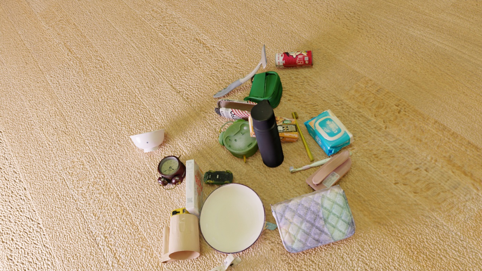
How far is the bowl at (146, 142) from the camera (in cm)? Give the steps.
Edge pixels: (129, 137), (164, 129)
Actual size across the view ≈ 11.9 cm
Size in the image = √((164 − 129)² + (137 − 129)²) = 36 px
Focal length ≈ 350 px
Depth = focal length × actual size ÷ size in the image = 350 × 11.9 ÷ 36 = 115.7 cm
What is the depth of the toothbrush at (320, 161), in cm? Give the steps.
Edge pixels: (289, 170), (352, 153)
Actual size across the view ≈ 19.3 cm
Size in the image = √((352 − 289)² + (170 − 153)²) = 65 px
Depth = focal length × actual size ÷ size in the image = 350 × 19.3 ÷ 65 = 103.9 cm
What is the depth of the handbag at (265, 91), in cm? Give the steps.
Edge pixels: (266, 71), (257, 102)
Actual size across the view ≈ 11.1 cm
Size in the image = √((266 − 257)² + (102 − 71)²) = 32 px
Depth = focal length × actual size ÷ size in the image = 350 × 11.1 ÷ 32 = 121.4 cm
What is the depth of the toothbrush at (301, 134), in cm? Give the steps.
Edge pixels: (293, 111), (312, 162)
Actual size across the view ≈ 16.8 cm
Size in the image = √((312 − 293)² + (162 − 111)²) = 54 px
Depth = focal length × actual size ÷ size in the image = 350 × 16.8 ÷ 54 = 108.9 cm
